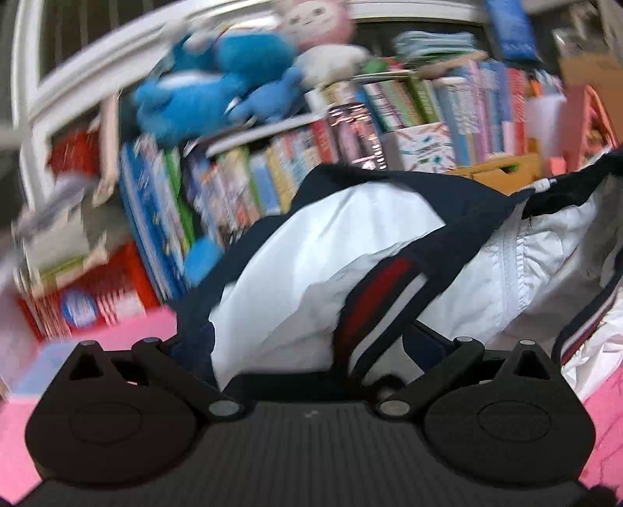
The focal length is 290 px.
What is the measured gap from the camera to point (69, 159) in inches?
14.08

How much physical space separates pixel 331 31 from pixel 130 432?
0.643 meters

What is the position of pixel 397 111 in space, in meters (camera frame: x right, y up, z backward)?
(0.170, 0.279, -0.508)

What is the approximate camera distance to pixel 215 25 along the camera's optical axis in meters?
0.385

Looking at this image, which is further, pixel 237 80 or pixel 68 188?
pixel 237 80

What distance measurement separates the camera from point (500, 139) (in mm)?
522

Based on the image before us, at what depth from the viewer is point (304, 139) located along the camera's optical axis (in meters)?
0.466

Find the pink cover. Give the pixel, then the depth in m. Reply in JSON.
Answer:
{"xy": [117, 332], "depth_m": 0.370}

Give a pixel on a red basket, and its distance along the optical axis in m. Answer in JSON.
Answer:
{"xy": [97, 296], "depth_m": 0.407}

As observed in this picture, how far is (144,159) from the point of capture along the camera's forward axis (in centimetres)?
39.4

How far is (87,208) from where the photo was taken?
0.353m

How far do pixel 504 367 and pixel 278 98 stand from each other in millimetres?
496

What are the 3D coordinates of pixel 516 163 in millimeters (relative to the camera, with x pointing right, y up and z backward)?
(445, 194, -495)

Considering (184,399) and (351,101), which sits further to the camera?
(351,101)

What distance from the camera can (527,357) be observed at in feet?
0.236

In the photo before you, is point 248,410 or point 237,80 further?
point 237,80

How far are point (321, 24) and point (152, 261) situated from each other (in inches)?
21.32

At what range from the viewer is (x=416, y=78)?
0.481 m

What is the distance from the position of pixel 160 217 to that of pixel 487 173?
1.991 ft
